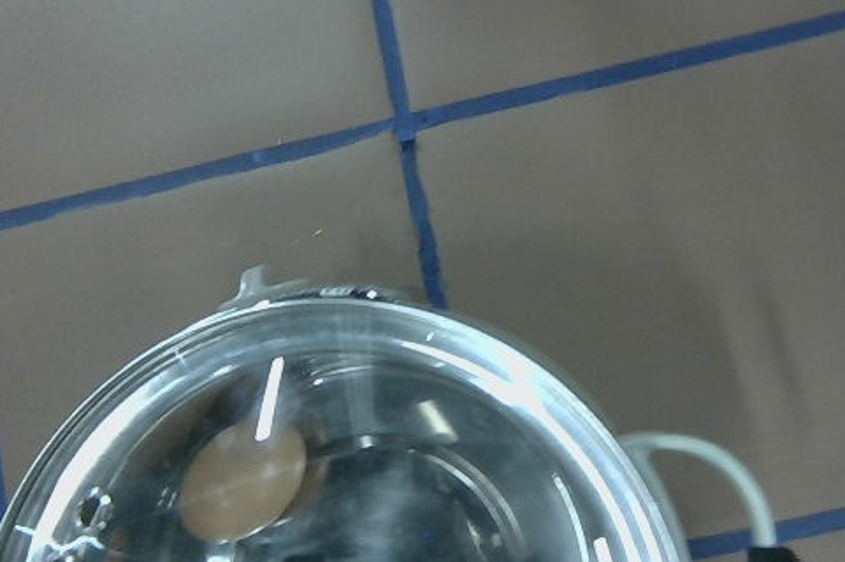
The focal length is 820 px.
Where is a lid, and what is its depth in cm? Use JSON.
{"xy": [355, 432], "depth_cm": 36.4}
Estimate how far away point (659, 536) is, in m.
0.27
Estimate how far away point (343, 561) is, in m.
0.36
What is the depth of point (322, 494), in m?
0.37
